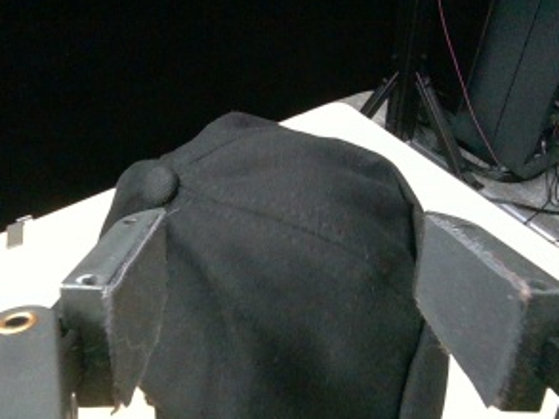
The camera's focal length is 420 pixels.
**Which would the camera see as farther away: the black cap at (x=296, y=292) or point (x=165, y=14)? Use a full sentence.**
Of the black cap at (x=296, y=292) and point (x=165, y=14), the one sitting further away is point (x=165, y=14).

**hey which is further back, point (x=186, y=122) or point (x=548, y=130)
Use a full sentence.**
Of point (x=186, y=122) and point (x=548, y=130), the camera is farther from point (x=548, y=130).

**In three-dimensional space, how far apart are the black cap at (x=296, y=292) and point (x=273, y=189) (inches)? Use a full sentence.**
Measured in 3D, the distance from the black cap at (x=296, y=292) to point (x=273, y=189) is 1.5 inches.

**closest to cam between point (x=279, y=397) and point (x=96, y=33)? Use a full sentence.**
Out of point (x=279, y=397) and point (x=96, y=33), closest to the camera is point (x=279, y=397).

**Is point (x=273, y=189) or point (x=207, y=27) the nearer one? Use a full sentence.**
Checking point (x=273, y=189) against point (x=207, y=27), the one with less depth is point (x=273, y=189).

**Distance between point (x=279, y=397) and point (x=165, y=14) please
Give it in inches. Use a full sentence.**
Going straight from point (x=279, y=397) to point (x=165, y=14) covers 39.0 inches.

